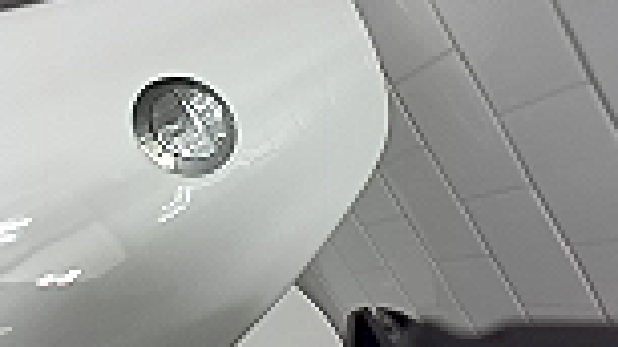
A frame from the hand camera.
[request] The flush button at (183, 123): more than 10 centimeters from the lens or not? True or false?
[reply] True.
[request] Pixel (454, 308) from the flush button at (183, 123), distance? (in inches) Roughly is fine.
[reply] Approx. 18 inches.
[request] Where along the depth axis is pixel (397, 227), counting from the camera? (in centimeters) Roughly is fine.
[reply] Approx. 48 centimeters.
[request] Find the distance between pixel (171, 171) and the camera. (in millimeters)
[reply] Approx. 187 millimeters.
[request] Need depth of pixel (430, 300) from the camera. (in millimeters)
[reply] Approx. 510 millimeters.
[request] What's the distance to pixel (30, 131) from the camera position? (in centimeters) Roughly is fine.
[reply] Approx. 15 centimeters.
